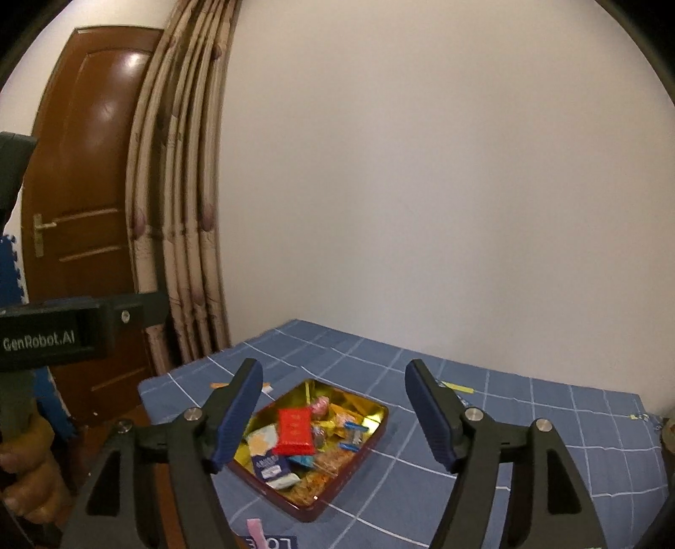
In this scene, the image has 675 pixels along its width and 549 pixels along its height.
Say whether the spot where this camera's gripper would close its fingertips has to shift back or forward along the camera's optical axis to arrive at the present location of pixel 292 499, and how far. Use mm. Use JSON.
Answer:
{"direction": "forward", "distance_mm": 131}

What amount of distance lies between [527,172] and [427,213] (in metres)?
0.282

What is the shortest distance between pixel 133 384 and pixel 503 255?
1570mm

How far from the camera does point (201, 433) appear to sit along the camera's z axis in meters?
0.065

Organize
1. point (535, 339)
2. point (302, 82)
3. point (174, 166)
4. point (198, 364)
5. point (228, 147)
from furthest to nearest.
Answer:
point (228, 147) → point (174, 166) → point (302, 82) → point (198, 364) → point (535, 339)

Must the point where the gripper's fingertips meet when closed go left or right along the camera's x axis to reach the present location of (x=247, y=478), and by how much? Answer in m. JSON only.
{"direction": "left", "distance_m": 0.119}

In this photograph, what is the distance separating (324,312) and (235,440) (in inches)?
30.41

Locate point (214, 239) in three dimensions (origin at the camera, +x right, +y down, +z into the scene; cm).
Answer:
(-55.9, -25.1, 112.3)

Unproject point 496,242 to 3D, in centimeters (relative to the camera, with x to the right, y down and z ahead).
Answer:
(37.7, -11.6, 50.6)

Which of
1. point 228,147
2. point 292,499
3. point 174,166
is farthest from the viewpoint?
point 228,147

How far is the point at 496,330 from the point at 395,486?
1.452 ft

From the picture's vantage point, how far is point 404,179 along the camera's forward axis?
60.0 cm

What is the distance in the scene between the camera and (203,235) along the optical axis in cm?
107.0

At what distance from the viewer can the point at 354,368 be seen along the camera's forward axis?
61.9cm

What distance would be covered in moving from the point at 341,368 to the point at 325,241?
1.258ft

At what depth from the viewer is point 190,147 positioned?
35.35 inches

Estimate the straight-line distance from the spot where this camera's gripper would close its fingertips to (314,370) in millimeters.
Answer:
499

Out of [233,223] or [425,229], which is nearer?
[425,229]

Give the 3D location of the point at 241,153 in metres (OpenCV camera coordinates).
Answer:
(-0.383, -0.584, 0.933)

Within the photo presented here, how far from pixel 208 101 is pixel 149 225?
0.654 m

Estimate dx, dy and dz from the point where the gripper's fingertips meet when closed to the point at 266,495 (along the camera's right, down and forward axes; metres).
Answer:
(-0.090, 0.236, 0.132)

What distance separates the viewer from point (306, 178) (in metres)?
0.774

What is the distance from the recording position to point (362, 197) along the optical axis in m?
0.682

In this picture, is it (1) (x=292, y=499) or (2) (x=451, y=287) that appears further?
(2) (x=451, y=287)

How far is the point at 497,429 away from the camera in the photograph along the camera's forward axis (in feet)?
0.202

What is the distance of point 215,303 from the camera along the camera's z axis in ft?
3.843

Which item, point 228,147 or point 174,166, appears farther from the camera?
point 228,147
